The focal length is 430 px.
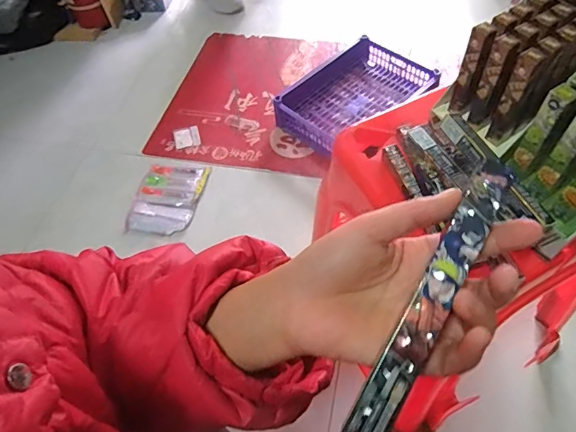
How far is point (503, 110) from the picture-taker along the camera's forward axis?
0.434 meters

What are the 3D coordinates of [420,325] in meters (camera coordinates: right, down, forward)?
(0.064, 0.053, 0.209)

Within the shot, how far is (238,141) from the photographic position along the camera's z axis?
1.263 meters

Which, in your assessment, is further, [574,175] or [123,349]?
[574,175]

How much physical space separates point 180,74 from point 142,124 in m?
0.237

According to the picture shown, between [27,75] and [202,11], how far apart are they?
0.689m

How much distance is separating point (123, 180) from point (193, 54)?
0.516 m

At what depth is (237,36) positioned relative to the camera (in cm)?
155.7

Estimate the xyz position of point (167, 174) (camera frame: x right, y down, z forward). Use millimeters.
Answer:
(-334, -118, 1203)

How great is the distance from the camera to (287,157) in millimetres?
1204

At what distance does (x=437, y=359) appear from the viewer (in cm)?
21.4

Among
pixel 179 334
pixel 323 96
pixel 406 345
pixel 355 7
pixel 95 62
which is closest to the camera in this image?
pixel 406 345

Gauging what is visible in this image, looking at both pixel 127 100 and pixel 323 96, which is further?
pixel 127 100

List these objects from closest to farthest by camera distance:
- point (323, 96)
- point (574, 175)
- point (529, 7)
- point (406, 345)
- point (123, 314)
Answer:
point (406, 345)
point (123, 314)
point (574, 175)
point (529, 7)
point (323, 96)

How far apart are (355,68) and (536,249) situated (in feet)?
3.277

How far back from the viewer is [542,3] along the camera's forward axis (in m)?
0.420

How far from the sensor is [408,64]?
4.129 feet

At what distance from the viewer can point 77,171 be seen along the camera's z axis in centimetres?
126.8

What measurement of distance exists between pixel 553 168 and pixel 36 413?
1.391 feet

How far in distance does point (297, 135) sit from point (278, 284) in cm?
100.4

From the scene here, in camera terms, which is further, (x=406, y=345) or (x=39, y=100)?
(x=39, y=100)

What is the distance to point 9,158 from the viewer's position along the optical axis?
135.9cm

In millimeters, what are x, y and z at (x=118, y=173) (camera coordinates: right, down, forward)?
(-505, -129, 1301)
